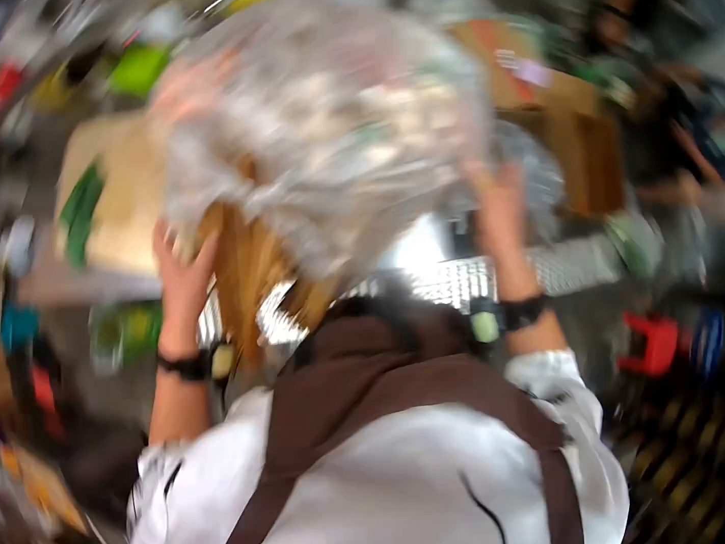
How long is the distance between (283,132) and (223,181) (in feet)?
0.316

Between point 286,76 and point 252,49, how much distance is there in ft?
0.237

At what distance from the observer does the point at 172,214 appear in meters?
0.362

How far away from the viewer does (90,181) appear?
0.485 metres

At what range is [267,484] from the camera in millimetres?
166

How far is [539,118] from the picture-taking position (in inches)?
40.04

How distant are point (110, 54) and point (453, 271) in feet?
4.769

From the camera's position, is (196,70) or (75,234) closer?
(196,70)

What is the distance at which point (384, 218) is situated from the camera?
0.417 m

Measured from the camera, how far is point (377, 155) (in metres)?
0.333

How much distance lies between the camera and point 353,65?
31.3cm

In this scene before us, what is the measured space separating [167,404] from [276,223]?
261mm

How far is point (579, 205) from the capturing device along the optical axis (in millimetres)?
1300

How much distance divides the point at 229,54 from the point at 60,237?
2.110 feet

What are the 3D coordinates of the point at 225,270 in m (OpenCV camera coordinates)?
(-0.187, 0.000, 0.401)

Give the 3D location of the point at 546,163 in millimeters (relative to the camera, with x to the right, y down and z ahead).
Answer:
(648, -357, 905)

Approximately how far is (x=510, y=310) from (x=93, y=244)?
2.643ft

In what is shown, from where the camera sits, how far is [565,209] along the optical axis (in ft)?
3.331

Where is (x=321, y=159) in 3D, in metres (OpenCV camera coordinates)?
(-0.045, -0.126, 0.336)
